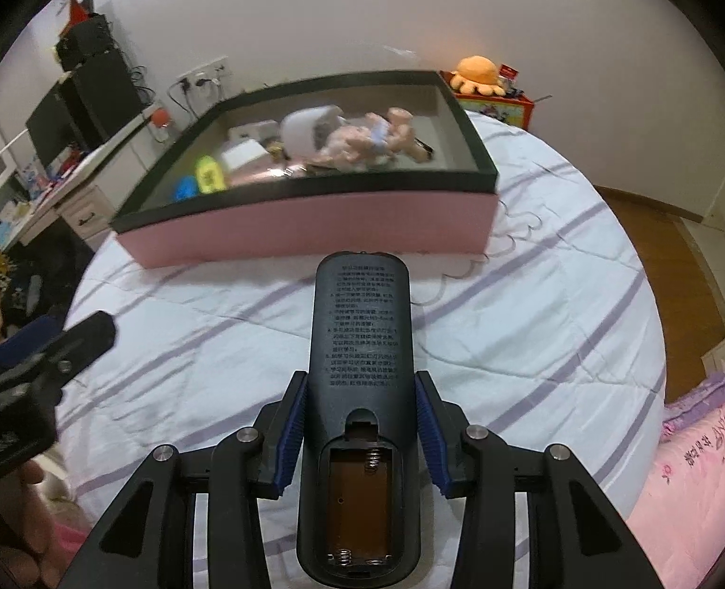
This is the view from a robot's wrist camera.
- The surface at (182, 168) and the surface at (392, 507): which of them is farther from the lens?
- I'd go with the surface at (182, 168).
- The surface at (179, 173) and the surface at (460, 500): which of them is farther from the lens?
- I'd go with the surface at (179, 173).
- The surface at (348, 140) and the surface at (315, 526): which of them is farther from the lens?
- I'd go with the surface at (348, 140).
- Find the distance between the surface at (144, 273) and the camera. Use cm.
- Somewhere near 20.3 centimeters.
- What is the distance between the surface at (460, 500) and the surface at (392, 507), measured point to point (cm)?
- approx 4.4 centimeters
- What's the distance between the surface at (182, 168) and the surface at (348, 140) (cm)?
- My estimate is 19.5 centimeters.
